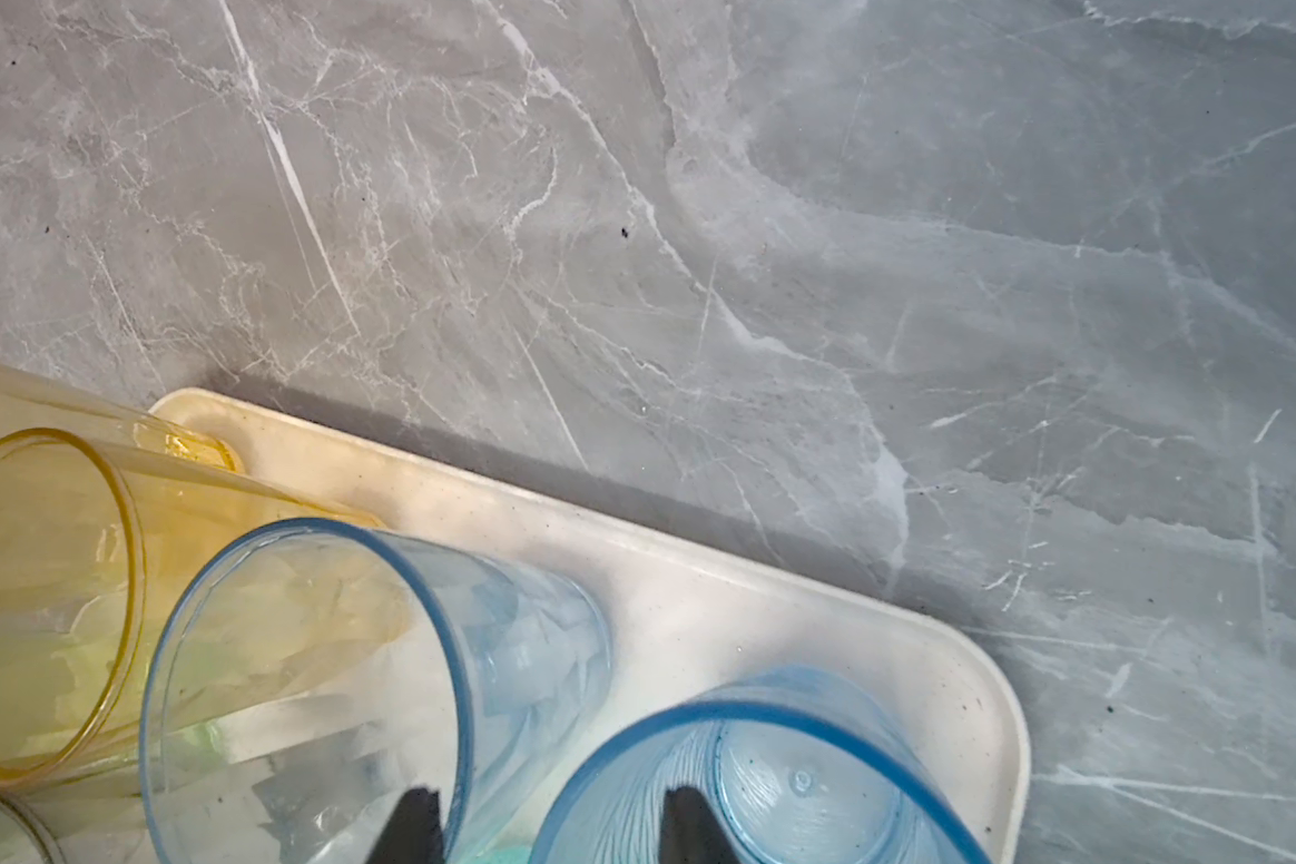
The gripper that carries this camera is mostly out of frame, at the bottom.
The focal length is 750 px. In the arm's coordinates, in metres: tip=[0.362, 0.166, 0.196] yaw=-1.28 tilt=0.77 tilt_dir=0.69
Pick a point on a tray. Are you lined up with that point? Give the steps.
Tray: at (710, 617)
Going straight down, the gripper lands at: (634, 760)
Gap right in the image: about -0.009 m (measured parallel to the ground, though from here the point appears right of the landing spot)
Gap up in the image: about 0.017 m
Image right, in the arm's axes = (cos(yaw), sin(yaw)) = (cos(-1.28), sin(-1.28)) = (0.287, -0.958)
Image up, in the arm's axes = (-sin(yaw), cos(yaw)) = (0.958, 0.287)
Move = gap right * image right + gap up * image up = -0.009 * (0.287, -0.958) + 0.017 * (0.958, 0.287) = (0.014, 0.014) m
Target = tip + move = (0.362, 0.166) + (0.014, 0.014) = (0.376, 0.180) m
Length of the move = sqrt(0.014^2 + 0.014^2) = 0.01980 m
Lined up (within 0.02 m)? 0.01980 < 0.02, so yes
